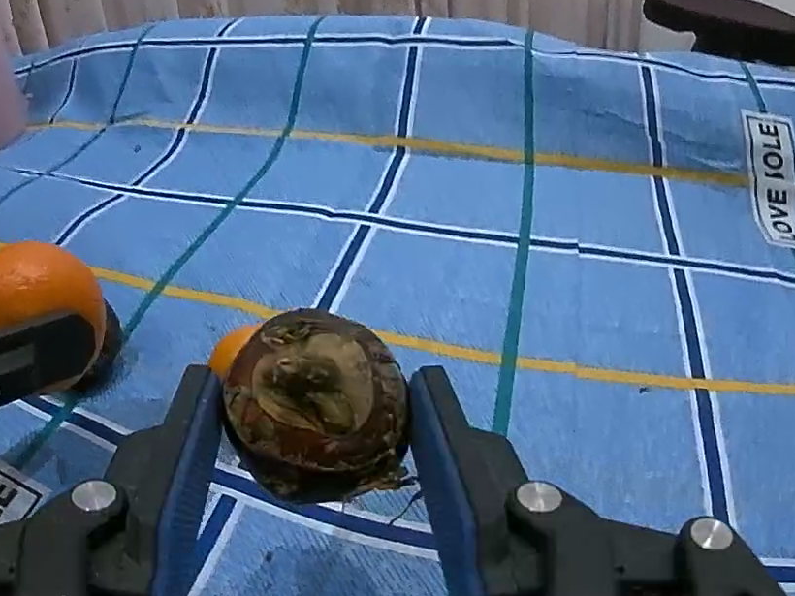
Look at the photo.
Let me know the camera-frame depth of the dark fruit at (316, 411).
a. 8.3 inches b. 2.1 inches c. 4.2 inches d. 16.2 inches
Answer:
c. 4.2 inches
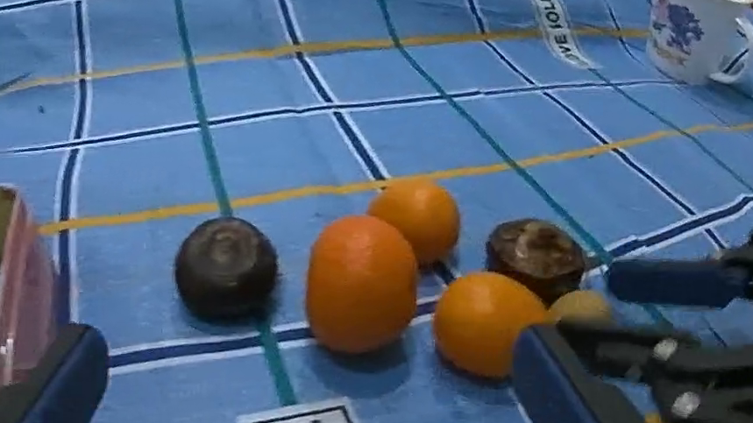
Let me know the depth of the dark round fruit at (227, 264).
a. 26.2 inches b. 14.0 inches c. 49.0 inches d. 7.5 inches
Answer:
d. 7.5 inches
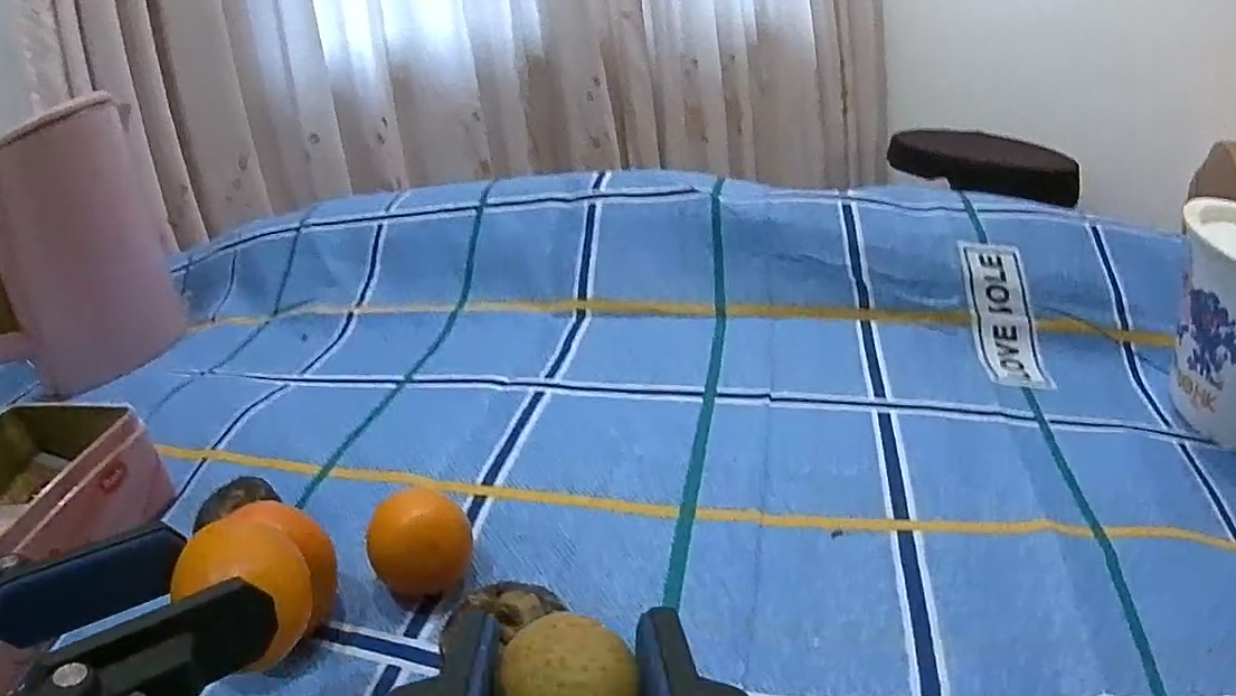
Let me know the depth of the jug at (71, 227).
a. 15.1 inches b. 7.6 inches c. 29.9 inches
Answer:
a. 15.1 inches
